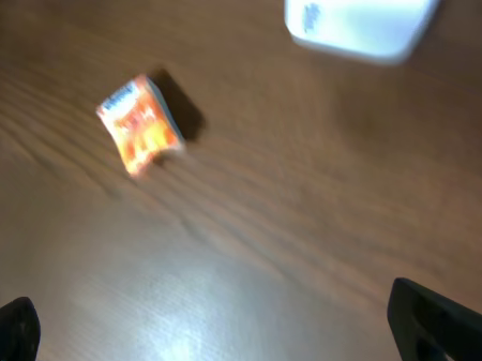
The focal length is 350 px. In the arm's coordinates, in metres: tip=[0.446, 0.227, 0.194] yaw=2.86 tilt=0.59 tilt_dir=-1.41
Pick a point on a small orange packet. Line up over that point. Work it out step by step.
Small orange packet: at (133, 113)
Going straight down, the gripper lands at: (269, 257)
Error right in the image ≈ -0.103 m
Error up in the image ≈ 0.116 m
Image right, in the arm's axes = (cos(yaw), sin(yaw)) = (cos(2.86), sin(2.86)) = (-0.961, 0.278)
Image up, in the arm's axes = (-sin(yaw), cos(yaw)) = (-0.278, -0.961)
Move = error right × image right + error up × image up = -0.103 × (-0.961, 0.278) + 0.116 × (-0.278, -0.961) = (0.067, -0.140) m
Goal = tip + move = (0.446, 0.227) + (0.067, -0.140) = (0.513, 0.087) m
Length of the move = √(0.067² + (-0.140)²) = 0.155 m
Lined up before moving (within 0.02 m)? 0.155 ≥ 0.02, so no
